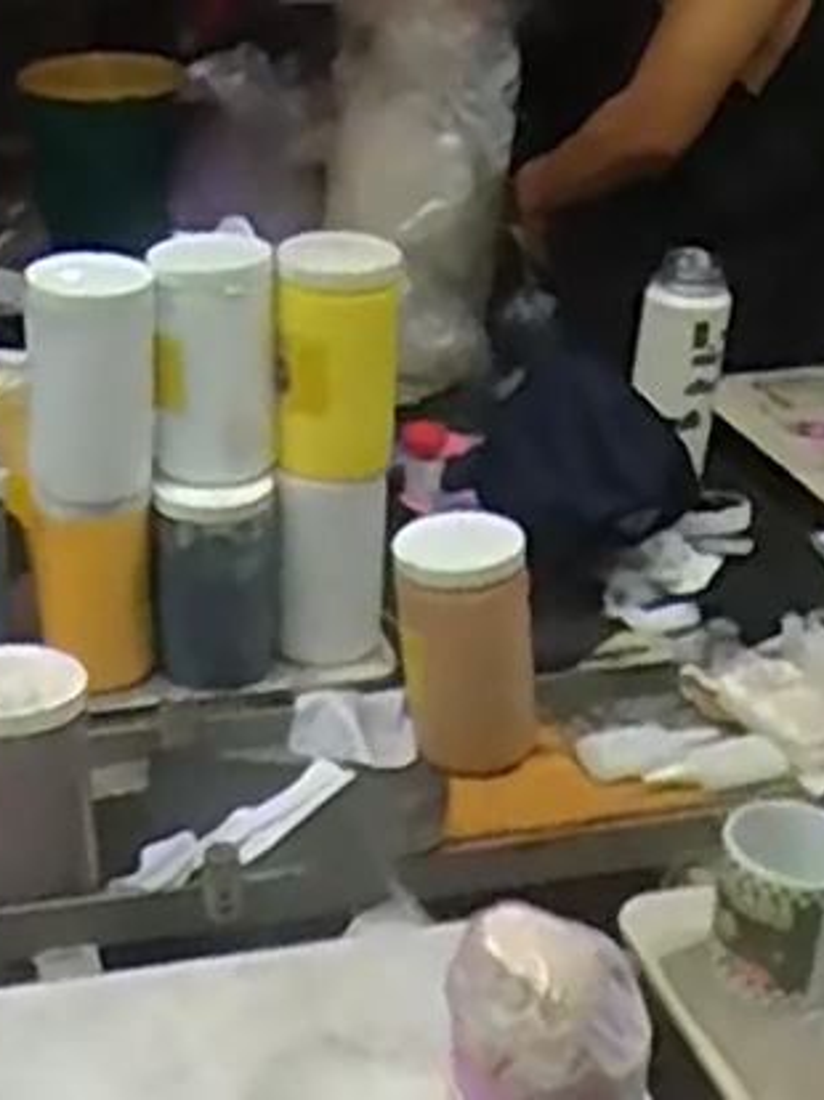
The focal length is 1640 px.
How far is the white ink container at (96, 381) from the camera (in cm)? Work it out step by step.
Endpoints: (89, 250), (87, 512)
True size ≈ 19.4 cm
Size in pixels = √((89 − 87)² + (512 − 250)²) = 262 px
Distance from the camera = focal length × true size ÷ size in pixels = 1640 × 19.4 ÷ 262 = 121.4 cm
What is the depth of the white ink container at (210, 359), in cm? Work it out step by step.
Endpoints: (211, 231), (210, 487)
True size ≈ 19.9 cm
Size in pixels = √((211 − 210)² + (487 − 231)²) = 256 px
Distance from the camera = focal length × true size ÷ size in pixels = 1640 × 19.9 ÷ 256 = 127.5 cm
